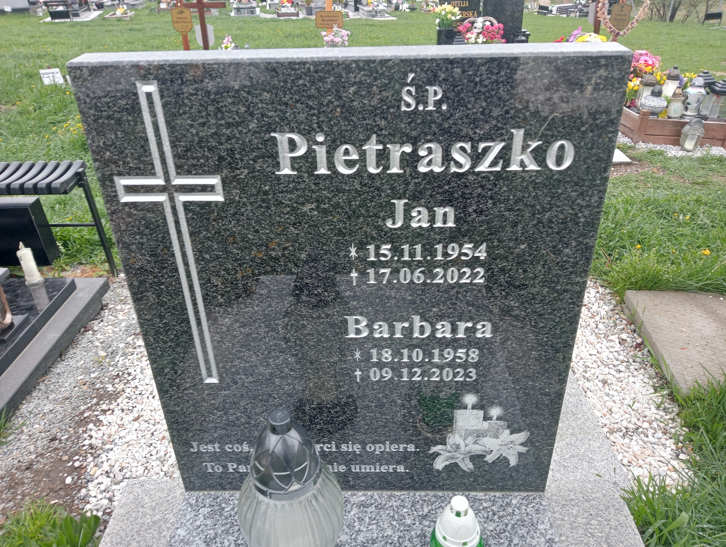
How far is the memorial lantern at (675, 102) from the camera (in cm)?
366.6
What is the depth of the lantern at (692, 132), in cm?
356.8
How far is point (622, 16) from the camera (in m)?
5.801
